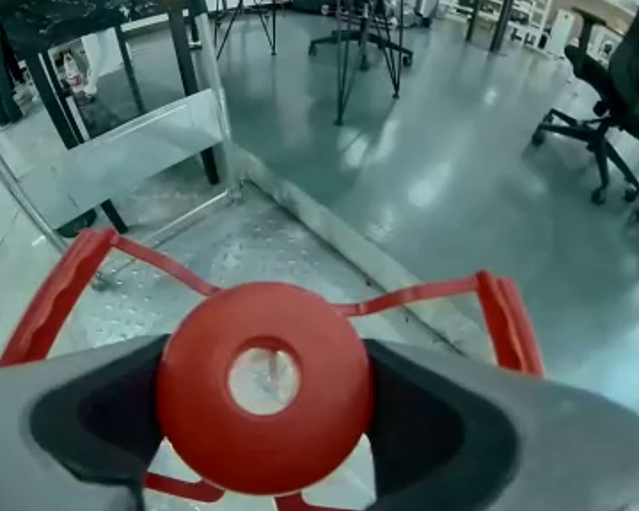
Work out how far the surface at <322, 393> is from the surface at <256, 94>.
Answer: My estimate is 120.4 cm.
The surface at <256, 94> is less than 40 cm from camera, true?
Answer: no
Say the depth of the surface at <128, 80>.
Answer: I'd say 93.6 cm.
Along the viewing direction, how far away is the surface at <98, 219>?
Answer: 88.0 cm from the camera.
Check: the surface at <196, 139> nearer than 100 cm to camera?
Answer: yes
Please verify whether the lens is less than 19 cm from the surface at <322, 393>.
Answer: yes
